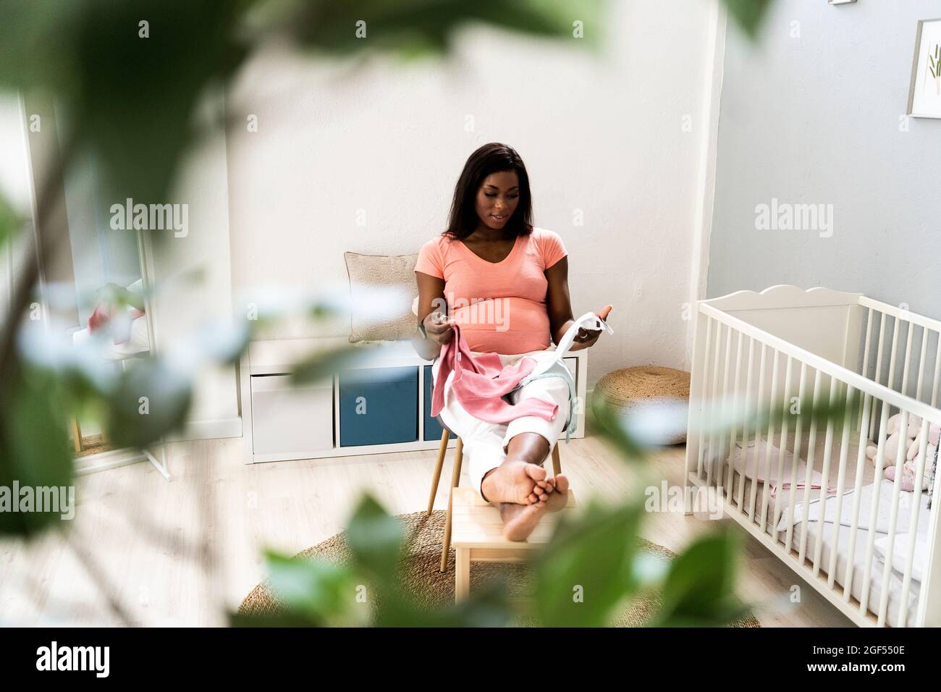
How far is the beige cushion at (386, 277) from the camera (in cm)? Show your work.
Endpoints: (381, 255), (381, 340)
Actual span ≈ 30.1 cm
Apparent span = 340 − 255 = 85 px
Focal length ≈ 830 px
Depth = focal length × actual span ÷ apparent span = 830 × 30.1 ÷ 85 = 293.9 cm
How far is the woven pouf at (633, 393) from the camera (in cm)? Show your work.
Endpoints: (595, 392), (689, 392)
Actual span ≈ 33.6 cm
Apparent span = 689 − 595 = 94 px
Depth = focal length × actual span ÷ apparent span = 830 × 33.6 ÷ 94 = 296.7 cm
